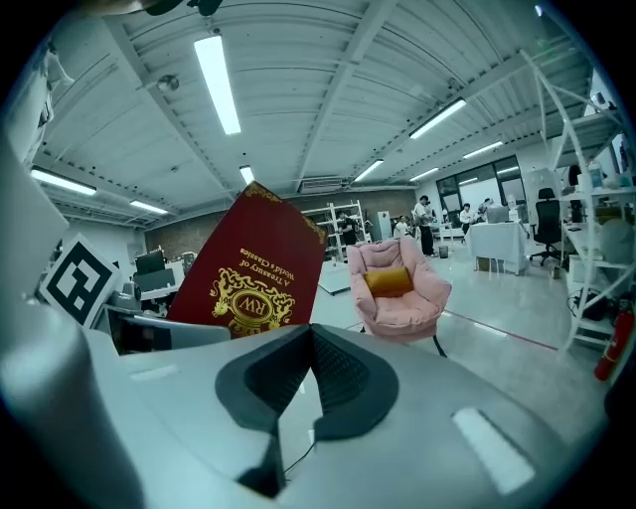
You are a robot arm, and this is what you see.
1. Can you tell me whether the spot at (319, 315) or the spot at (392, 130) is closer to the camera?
the spot at (319, 315)
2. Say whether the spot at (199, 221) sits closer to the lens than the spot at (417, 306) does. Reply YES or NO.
NO
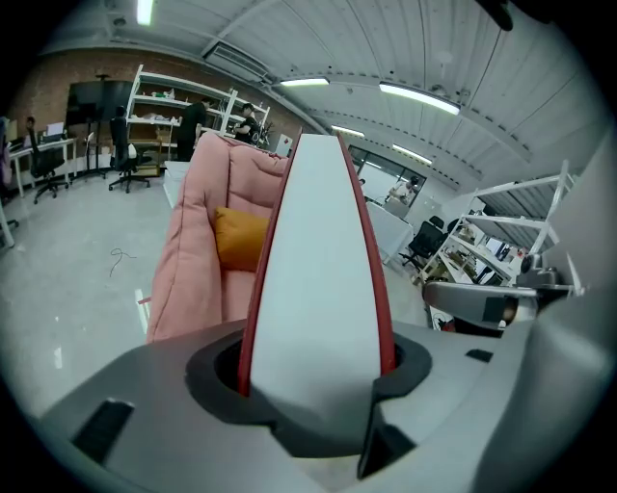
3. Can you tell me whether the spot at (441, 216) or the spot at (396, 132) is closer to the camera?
the spot at (396, 132)
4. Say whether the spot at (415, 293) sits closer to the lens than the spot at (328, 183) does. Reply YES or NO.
NO
